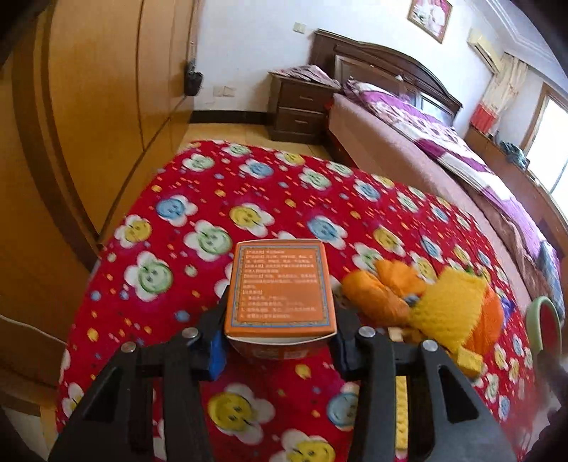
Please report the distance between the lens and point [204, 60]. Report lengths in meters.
1.230 m
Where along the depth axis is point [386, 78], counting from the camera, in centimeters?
145.8 cm
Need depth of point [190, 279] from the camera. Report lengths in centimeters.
15.0 cm
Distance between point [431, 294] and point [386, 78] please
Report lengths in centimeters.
216.4 cm
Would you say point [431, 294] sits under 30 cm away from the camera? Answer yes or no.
yes
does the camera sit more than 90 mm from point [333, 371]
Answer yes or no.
yes
